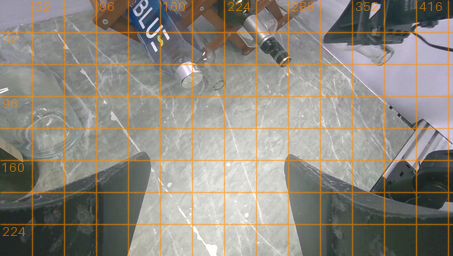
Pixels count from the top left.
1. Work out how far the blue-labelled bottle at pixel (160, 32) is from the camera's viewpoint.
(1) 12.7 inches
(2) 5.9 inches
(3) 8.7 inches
1
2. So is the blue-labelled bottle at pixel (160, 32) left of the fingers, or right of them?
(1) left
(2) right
1
